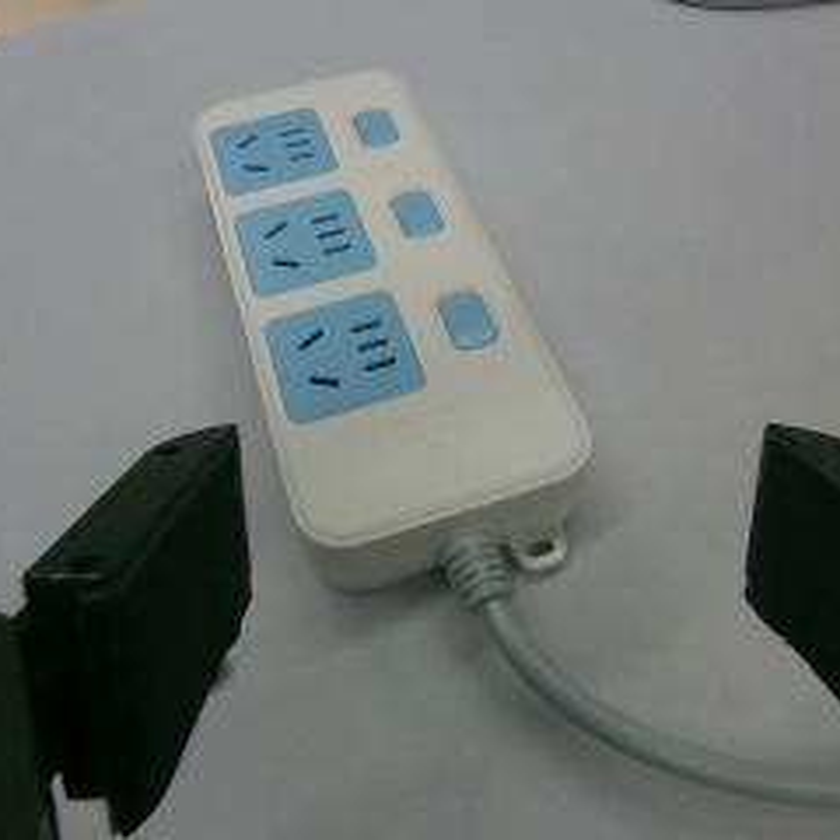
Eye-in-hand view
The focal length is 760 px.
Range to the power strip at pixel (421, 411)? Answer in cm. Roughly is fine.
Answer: Approx. 18cm
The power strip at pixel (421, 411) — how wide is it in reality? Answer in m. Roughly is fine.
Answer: Approx. 0.07m
